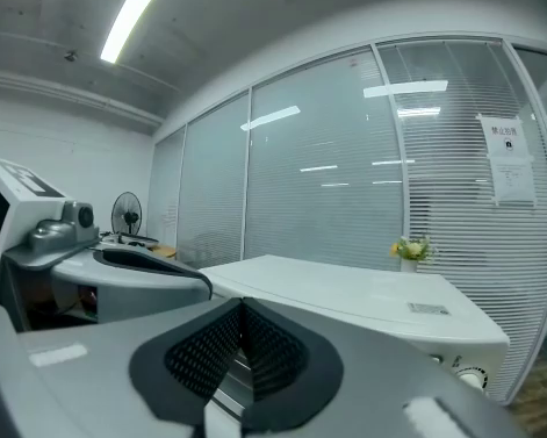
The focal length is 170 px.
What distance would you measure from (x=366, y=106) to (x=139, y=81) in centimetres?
344.7

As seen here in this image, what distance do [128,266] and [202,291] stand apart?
0.171 feet

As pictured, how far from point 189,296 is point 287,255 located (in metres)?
1.142

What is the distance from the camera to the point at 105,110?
165.9cm

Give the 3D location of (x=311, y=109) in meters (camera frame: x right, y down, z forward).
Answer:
(0.292, -0.766, 1.133)

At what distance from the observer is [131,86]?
78.32 inches

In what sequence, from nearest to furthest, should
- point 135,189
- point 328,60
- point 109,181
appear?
point 328,60 → point 109,181 → point 135,189

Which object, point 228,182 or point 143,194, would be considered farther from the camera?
point 143,194

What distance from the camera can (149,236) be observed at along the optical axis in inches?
94.85

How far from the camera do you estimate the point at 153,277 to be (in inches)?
3.44

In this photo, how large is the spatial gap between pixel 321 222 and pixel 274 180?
1.482ft

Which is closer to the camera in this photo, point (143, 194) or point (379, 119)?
point (379, 119)

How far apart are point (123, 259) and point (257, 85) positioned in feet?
5.902

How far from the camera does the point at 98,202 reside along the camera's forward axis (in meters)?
1.874

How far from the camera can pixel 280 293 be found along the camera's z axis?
22.5 cm

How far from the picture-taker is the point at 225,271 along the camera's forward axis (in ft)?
0.995

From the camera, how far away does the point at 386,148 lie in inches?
35.40

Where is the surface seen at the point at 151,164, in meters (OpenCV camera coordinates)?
(-2.129, -0.974, 2.558)

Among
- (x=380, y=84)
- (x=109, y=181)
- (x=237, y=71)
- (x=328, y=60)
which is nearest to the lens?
(x=380, y=84)

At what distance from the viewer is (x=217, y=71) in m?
1.705

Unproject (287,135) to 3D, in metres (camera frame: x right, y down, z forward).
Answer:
(0.115, -0.614, 1.231)

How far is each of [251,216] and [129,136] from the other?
281.0 cm

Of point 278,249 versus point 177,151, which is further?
point 177,151
